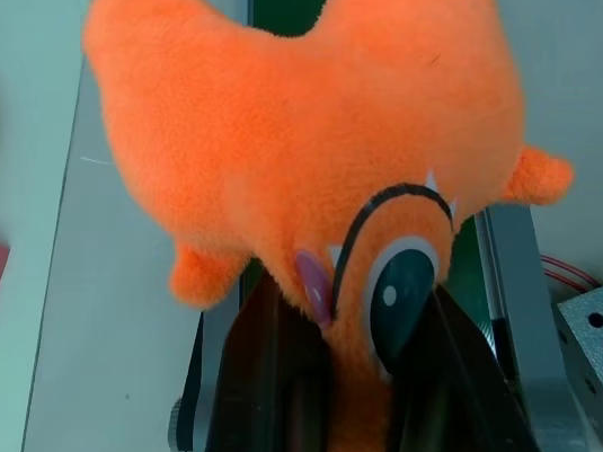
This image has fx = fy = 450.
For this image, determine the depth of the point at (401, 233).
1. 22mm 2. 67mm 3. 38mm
2.
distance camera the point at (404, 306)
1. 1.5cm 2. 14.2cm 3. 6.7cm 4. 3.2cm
3.
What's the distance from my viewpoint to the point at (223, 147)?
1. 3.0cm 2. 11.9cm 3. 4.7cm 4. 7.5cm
4.
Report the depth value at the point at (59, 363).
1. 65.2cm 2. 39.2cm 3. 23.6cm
3.
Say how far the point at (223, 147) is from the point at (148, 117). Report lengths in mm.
17mm.
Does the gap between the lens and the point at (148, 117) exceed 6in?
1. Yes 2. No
2.
